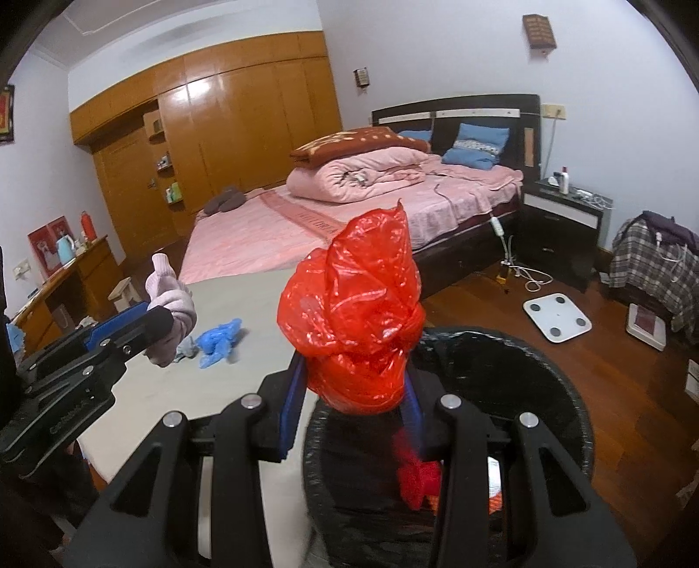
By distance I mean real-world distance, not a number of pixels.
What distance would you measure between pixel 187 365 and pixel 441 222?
111.0cm

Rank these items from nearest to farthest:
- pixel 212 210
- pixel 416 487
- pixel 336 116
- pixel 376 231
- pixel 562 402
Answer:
pixel 376 231, pixel 562 402, pixel 416 487, pixel 212 210, pixel 336 116

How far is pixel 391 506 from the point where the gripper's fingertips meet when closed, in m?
0.25

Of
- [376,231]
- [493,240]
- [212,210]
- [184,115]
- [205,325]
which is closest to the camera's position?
[376,231]

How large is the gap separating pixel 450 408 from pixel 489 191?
4.808ft

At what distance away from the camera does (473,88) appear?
1.39 metres

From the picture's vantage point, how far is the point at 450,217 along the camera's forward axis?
1159 mm

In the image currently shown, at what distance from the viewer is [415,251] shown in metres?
1.15

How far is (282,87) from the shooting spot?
8.611 feet

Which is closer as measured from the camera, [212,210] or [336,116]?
[212,210]

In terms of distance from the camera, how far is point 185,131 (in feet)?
7.68

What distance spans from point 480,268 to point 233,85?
3315mm

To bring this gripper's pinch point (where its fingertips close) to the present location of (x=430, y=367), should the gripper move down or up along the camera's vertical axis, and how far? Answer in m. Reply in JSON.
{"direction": "down", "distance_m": 0.079}

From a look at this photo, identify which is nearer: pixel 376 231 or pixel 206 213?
pixel 376 231

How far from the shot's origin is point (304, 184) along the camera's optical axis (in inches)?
54.27

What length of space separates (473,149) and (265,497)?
73.42 inches

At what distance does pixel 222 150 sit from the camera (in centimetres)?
267.8

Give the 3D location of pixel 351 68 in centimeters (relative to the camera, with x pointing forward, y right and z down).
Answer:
(243.4, 1.2, -261.3)

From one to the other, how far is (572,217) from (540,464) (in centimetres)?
141.4

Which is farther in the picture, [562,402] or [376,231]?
[562,402]

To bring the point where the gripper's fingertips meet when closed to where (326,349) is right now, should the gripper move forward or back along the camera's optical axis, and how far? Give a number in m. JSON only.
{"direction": "back", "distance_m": 0.040}

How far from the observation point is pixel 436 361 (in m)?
0.35

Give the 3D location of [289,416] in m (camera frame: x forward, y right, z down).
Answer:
(0.076, -0.019, 0.041)

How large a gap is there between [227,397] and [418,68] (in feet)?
8.51

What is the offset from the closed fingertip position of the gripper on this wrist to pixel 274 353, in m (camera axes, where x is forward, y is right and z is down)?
(0.293, -0.127, 0.075)

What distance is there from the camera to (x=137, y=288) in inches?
85.93

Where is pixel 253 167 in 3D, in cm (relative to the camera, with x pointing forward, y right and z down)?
(296.8, -122.0, -148.7)
